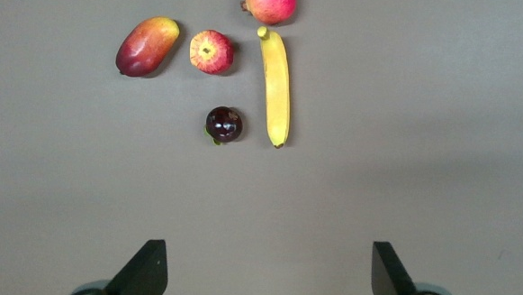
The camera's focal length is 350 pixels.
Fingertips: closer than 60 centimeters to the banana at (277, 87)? yes
